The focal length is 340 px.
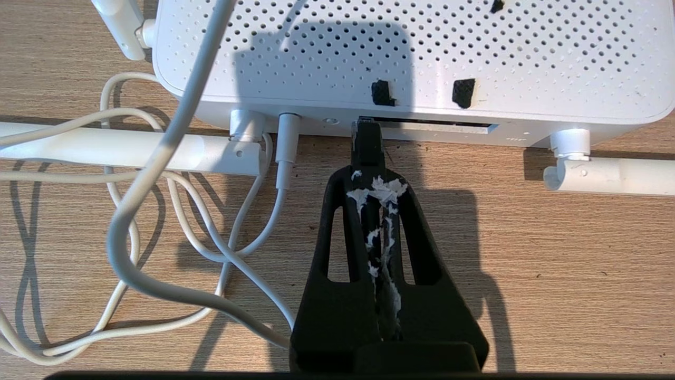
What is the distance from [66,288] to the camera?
0.151 meters

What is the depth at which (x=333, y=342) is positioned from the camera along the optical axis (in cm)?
7.0

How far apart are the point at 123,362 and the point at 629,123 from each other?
0.742 ft

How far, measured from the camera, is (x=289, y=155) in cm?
13.4

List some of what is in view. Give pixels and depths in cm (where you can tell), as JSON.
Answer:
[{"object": "ethernet cable", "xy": [366, 145]}, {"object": "router", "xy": [411, 58], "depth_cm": 12.8}]

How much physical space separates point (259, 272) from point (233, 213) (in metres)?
0.029

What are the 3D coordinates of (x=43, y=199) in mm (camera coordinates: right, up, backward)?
(-137, -2, -157)

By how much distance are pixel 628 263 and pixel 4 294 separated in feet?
0.920

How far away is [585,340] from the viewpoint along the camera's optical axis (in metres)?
0.149

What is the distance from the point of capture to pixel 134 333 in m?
0.145

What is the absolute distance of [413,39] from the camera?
12.9 cm

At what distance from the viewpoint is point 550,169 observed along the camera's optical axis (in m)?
0.145

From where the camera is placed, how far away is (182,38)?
12.8cm

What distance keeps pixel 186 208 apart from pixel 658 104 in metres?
0.196

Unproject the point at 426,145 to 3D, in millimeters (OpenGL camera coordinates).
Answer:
(41, 24, -162)
